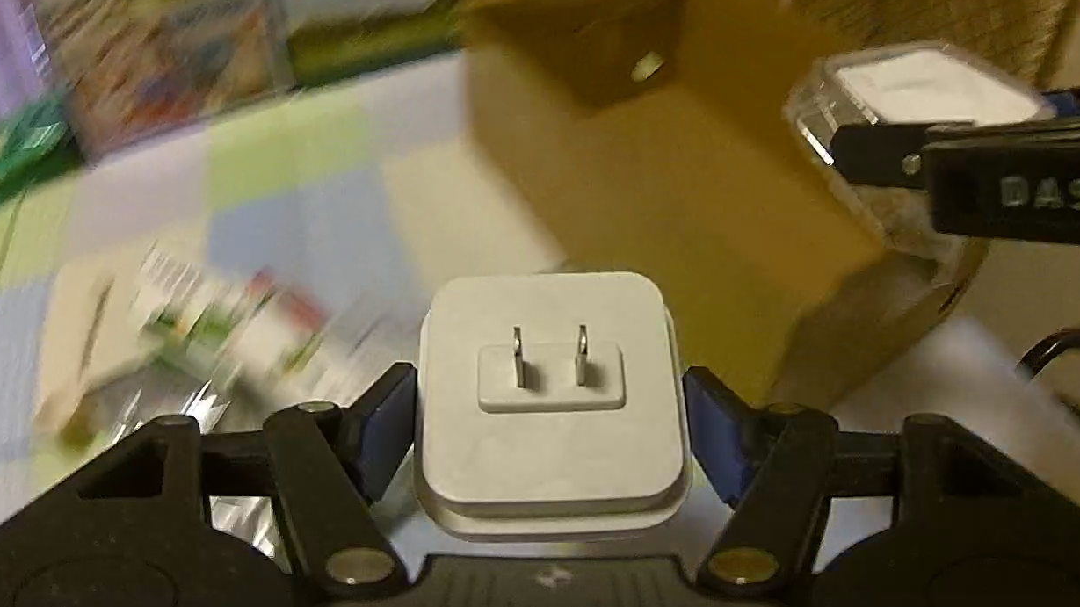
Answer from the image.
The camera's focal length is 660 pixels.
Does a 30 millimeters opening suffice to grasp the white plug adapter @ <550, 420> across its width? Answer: no
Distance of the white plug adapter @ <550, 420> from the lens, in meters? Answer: 0.133 meters
